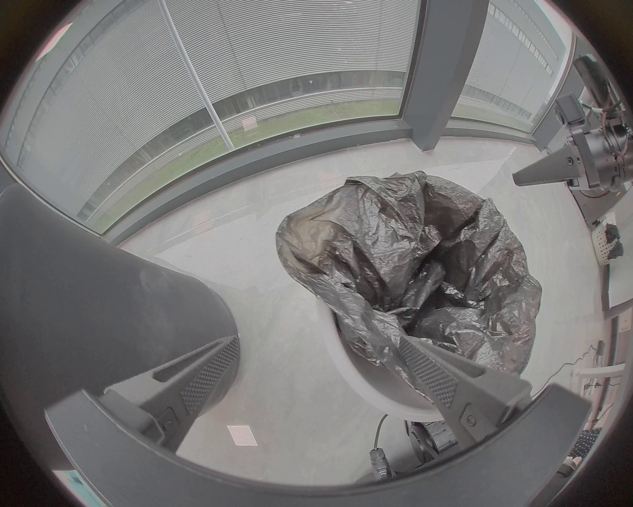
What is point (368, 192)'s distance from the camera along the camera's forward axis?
0.129 meters

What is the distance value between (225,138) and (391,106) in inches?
22.20

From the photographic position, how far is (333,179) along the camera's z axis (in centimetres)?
45.8

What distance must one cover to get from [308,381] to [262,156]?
1.919ft

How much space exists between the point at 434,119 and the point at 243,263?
2.243ft

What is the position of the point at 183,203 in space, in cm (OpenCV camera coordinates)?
(-43.7, -16.6, 46.3)

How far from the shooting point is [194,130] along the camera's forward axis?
1.143 ft

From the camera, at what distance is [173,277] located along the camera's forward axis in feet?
0.761

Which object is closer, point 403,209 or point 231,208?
point 403,209

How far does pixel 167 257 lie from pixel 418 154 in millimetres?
873

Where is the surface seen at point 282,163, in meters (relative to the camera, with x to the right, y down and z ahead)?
(-0.104, -0.279, 0.483)

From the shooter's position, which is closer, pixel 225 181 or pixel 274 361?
pixel 274 361

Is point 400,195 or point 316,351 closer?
point 400,195

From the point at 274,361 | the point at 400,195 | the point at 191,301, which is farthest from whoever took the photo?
the point at 274,361

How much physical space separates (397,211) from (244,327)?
0.366 metres

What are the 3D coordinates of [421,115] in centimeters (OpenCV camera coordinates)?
(33.7, -44.7, 39.8)

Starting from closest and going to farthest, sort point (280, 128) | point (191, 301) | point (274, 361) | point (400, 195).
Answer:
point (400, 195) < point (191, 301) < point (274, 361) < point (280, 128)

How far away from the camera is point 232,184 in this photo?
1.580 ft

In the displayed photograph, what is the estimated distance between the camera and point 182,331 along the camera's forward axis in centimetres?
18.3

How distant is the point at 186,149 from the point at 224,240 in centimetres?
31.7

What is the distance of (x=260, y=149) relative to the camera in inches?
18.16

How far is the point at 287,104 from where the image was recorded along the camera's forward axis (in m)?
0.387

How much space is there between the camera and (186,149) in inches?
15.12
